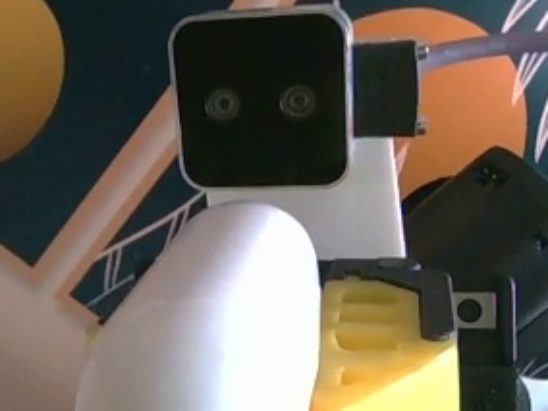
* **farther from viewpoint point (363,290) vs point (195,361):** point (363,290)
* **farther from viewpoint point (410,99) vs point (39,334):** point (39,334)
* **sensor-to-point (20,408) distance (inches):** 28.5
* **distance from camera to point (60,408) (inches):** 28.8
* **depth of point (31,342) (inches):** 28.2
